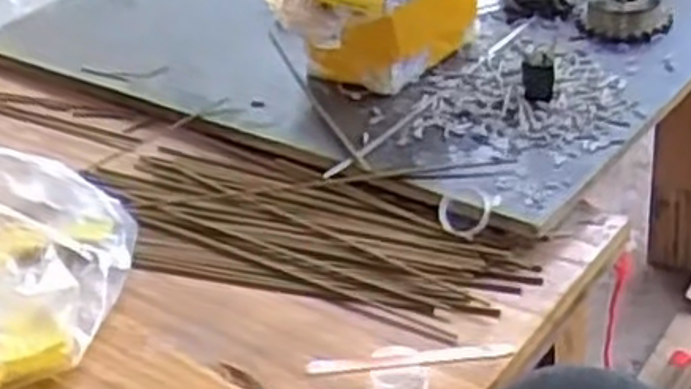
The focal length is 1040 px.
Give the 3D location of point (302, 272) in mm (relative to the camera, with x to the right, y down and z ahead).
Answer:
(-30, 55, 735)

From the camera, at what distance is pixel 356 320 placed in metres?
0.689

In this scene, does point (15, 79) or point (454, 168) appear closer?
point (454, 168)

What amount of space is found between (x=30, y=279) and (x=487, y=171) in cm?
33.4

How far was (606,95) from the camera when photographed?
33.75 inches

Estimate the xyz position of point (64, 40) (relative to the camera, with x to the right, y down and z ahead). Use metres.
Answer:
(-0.286, -0.157, 1.064)

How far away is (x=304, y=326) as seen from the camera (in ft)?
2.261

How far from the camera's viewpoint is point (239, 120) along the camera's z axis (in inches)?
35.10

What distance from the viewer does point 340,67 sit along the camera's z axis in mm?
895

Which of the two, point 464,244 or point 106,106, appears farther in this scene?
point 106,106

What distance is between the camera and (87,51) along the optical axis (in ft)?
3.376

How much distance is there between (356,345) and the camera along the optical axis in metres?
0.667

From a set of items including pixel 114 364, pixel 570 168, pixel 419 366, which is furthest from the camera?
pixel 570 168

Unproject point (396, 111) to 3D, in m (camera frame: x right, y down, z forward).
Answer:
(0.042, -0.069, 0.863)

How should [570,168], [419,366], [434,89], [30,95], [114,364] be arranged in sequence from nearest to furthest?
1. [419,366]
2. [114,364]
3. [570,168]
4. [434,89]
5. [30,95]

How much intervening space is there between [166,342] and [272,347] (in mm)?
71

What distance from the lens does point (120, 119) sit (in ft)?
3.107

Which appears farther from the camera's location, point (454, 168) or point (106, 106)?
point (106, 106)

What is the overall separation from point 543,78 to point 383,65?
0.447 ft

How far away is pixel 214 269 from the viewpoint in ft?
2.454

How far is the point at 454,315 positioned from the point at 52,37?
1.977ft

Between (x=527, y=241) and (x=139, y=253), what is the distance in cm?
28.2

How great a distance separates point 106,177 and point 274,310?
236mm
